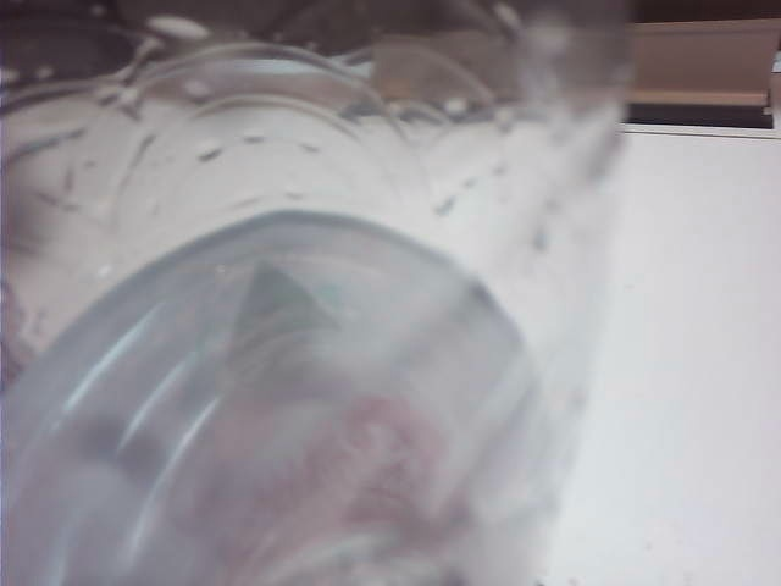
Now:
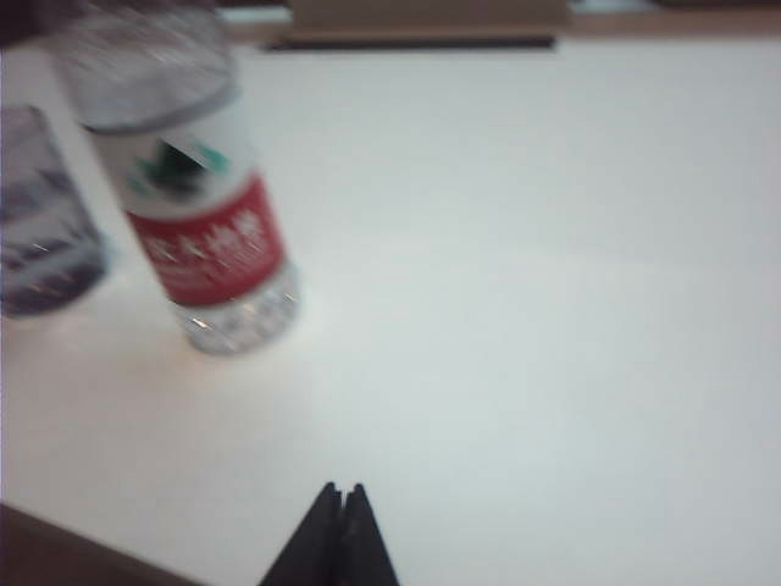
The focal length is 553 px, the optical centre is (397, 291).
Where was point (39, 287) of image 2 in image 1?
out of view
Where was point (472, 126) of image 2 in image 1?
[719, 265]
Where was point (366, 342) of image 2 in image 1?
out of view
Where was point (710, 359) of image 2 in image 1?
out of view
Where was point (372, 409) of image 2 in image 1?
out of view
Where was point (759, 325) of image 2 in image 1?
out of view
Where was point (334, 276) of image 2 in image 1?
out of view
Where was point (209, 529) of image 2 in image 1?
out of view
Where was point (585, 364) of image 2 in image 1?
out of view
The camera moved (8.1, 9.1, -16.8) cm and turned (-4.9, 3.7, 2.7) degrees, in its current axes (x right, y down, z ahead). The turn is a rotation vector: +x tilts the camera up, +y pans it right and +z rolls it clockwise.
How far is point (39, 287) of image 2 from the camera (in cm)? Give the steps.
Match in image 1: out of view, so can't triangulate
Depth by eye ≈ 32.3 cm
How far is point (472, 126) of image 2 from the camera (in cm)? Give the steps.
Match in image 1: (719, 265)
Lens distortion: small
Corrected for the turn = (719, 265) rotated by (4.9, -3.7, -2.7) degrees = (673, 205)
Disparity in x = 673 − 472 = 201 px
Pixels from centre = 673 − 397 = 276 px
Depth = (focal length × move right − pixels from centre × move ahead) / disparity = (553 × 8.1 − 276 × (-16.8)) / 201 = (4479.3 − (-4636.8)) / 201 = 9116.1 / 201 = 45.4 cm
